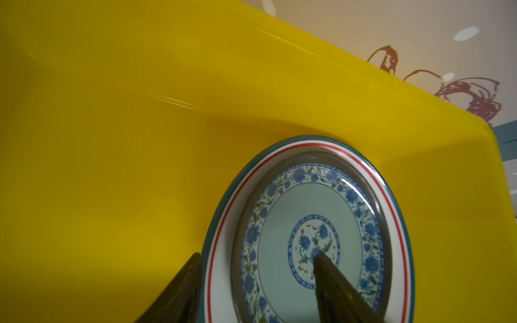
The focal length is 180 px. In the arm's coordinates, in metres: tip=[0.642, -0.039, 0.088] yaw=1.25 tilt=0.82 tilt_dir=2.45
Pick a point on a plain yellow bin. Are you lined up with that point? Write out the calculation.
Plain yellow bin: at (148, 93)
Going straight down, the gripper lands at: (239, 252)
Offset right in the picture ≈ -0.072 m
Offset up in the picture ≈ 0.113 m
Picture right, in the arm's axes = (cos(yaw), sin(yaw)) = (cos(1.25), sin(1.25)) = (0.315, 0.949)
Picture up, in the arm's axes = (-sin(yaw), cos(yaw)) = (-0.949, 0.315)
Move = offset right × picture right + offset up × picture up = -0.072 × (0.315, 0.949) + 0.113 × (-0.949, 0.315) = (-0.130, -0.033) m
Goal = tip + move = (0.642, -0.039) + (-0.130, -0.033) = (0.512, -0.072) m
Length of the move = √((-0.130)² + (-0.033)²) = 0.134 m
Lined up (within 0.02 m)? 0.134 ≥ 0.02, so no
